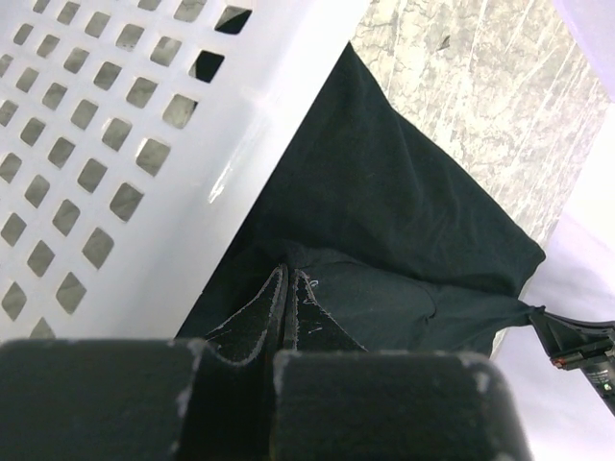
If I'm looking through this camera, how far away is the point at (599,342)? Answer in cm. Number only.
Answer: 56.2
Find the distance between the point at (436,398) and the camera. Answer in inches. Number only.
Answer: 1.2
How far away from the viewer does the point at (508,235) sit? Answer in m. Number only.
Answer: 0.534
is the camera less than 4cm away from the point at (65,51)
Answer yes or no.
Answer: No
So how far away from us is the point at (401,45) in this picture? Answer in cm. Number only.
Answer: 24.2
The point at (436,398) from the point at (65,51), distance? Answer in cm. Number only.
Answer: 11.5
